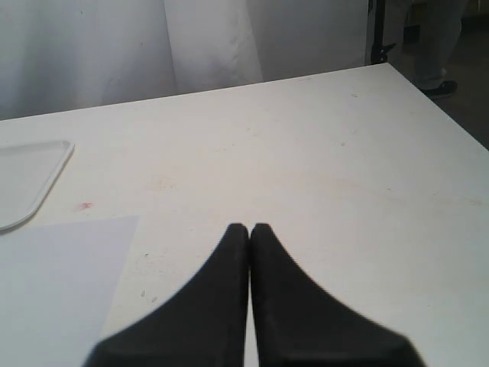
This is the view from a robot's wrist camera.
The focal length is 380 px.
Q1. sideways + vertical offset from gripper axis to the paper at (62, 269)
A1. 17.1 centimeters to the left / 14.2 centimeters down

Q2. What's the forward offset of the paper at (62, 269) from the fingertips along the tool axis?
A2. ~20.4 centimeters

